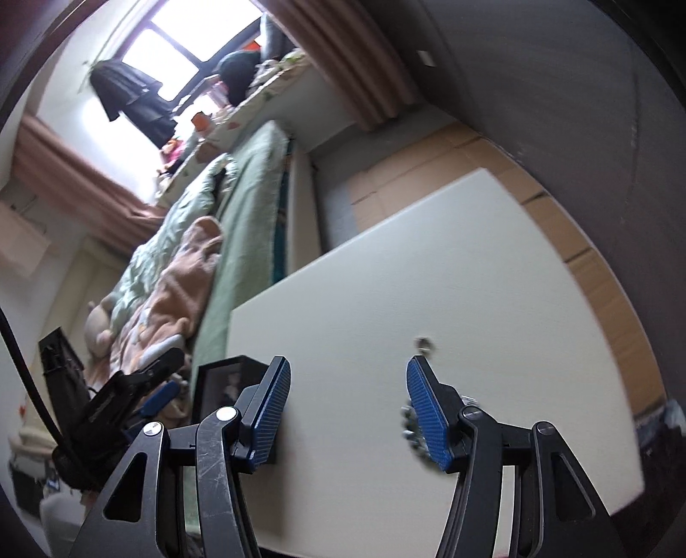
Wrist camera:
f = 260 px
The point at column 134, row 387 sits 0.13 metres from the camera.
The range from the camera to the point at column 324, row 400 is 0.24 metres.
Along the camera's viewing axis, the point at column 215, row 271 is 0.54 metres out.
